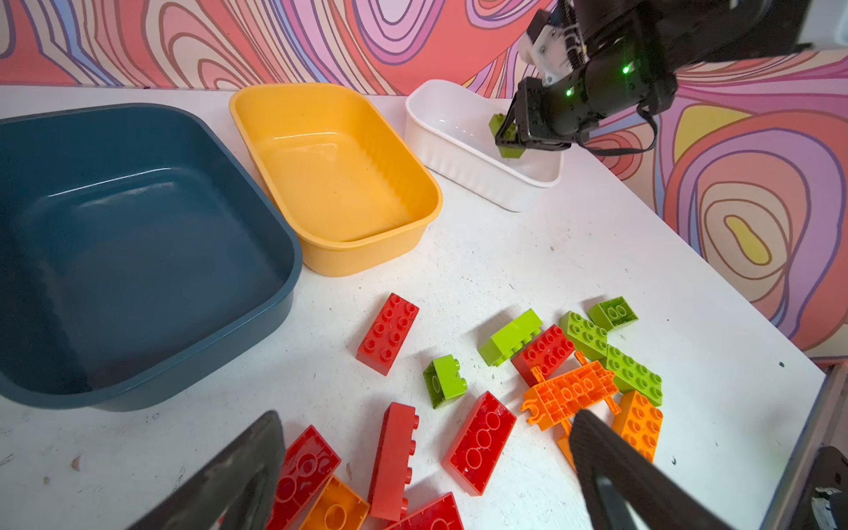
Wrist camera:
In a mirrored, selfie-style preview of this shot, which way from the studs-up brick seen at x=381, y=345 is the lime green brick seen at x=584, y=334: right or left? left
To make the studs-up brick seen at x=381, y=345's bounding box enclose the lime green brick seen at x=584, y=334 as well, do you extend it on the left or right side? right
